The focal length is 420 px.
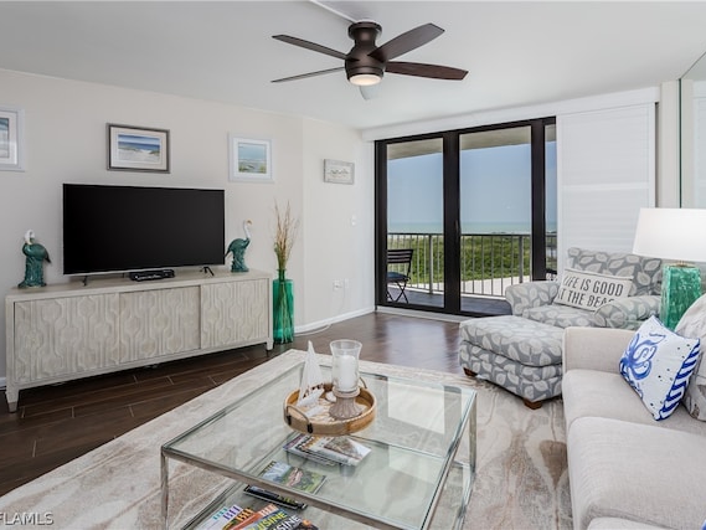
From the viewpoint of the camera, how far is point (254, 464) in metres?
1.44

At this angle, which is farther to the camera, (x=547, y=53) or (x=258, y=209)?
(x=258, y=209)

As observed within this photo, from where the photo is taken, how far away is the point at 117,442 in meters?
2.24

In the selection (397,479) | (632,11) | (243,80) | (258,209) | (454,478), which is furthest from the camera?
(258,209)

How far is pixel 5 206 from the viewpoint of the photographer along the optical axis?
10.3ft

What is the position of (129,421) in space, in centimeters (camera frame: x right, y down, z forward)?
(-130, 91, 250)

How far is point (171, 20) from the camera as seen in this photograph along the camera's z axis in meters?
2.41

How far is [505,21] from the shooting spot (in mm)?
2403

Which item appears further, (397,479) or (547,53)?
(547,53)

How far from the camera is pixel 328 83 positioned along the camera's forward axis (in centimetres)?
347

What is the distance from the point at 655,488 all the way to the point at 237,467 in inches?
47.7

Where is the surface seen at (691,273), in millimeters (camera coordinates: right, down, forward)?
(1885, 49, 2315)

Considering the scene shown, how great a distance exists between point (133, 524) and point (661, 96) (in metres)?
4.60

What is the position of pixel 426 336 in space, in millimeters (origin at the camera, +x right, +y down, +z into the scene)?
(741, 725, 4254)

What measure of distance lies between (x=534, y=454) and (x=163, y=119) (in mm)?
3773

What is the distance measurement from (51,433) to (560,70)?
411 cm

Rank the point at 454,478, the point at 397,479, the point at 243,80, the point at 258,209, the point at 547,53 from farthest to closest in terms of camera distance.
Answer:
the point at 258,209 → the point at 243,80 → the point at 547,53 → the point at 454,478 → the point at 397,479

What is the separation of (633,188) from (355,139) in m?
3.01

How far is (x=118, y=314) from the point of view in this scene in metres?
3.11

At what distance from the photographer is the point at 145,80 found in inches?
133

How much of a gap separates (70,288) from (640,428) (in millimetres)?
3403

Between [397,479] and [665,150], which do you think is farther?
[665,150]

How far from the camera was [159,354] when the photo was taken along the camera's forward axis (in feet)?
10.8
